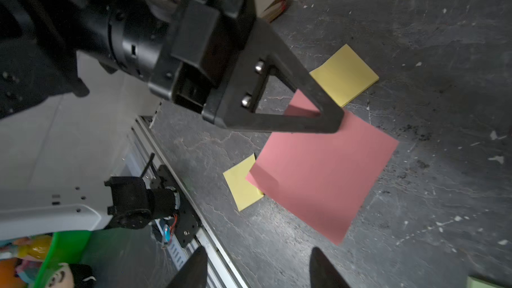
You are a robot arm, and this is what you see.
If you ran a tape measure from the lens to each object, which of the thin yellow page at (344, 75) or the pink page at (318, 172) would give the smaller reading?
=> the pink page
Sweeping your gaze down the frame from its upper edge, which would you notice first, the thin yellow page at (344, 75) or the pink page at (318, 172)?
=> the thin yellow page
Suppose a lens blur is added that grows stronger with distance from the camera. Which of the thin yellow page at (344, 75) or the pink page at (318, 172) would be less blurred?
=> the pink page
